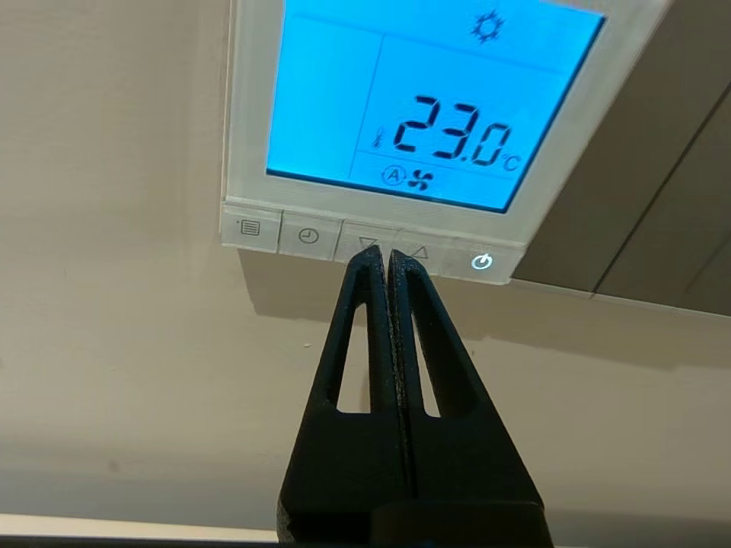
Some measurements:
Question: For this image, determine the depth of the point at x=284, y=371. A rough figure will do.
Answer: 20 centimeters

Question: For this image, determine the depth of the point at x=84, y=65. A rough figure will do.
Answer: 12 centimeters

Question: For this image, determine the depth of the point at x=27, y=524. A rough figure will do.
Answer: 22 centimeters

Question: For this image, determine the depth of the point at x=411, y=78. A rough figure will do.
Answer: 11 centimeters

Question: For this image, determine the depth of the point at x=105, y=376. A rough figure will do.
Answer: 20 centimeters

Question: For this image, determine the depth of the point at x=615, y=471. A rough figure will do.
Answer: 27 centimeters

